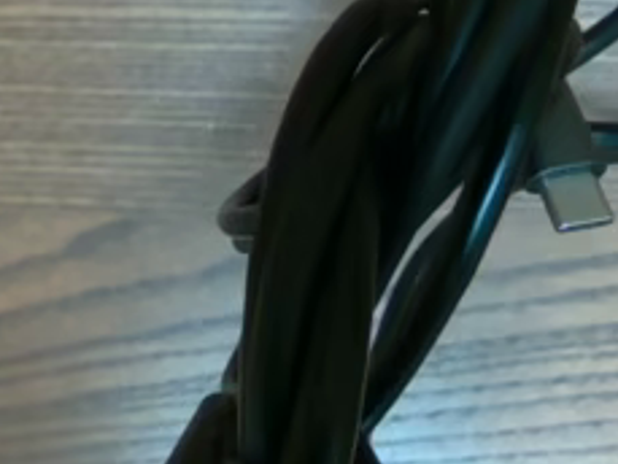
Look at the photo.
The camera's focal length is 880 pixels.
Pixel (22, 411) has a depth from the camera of 28.8 centimeters.
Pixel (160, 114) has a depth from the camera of 25.8 centimeters.
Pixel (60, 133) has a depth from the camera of 26.1 centimeters.
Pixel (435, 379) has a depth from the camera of 27.5 centimeters.
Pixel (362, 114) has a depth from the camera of 9.8 centimeters.
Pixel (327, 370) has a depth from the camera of 8.3 centimeters.
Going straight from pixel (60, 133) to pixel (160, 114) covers 3.1 centimeters.
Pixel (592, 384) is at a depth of 27.3 centimeters.
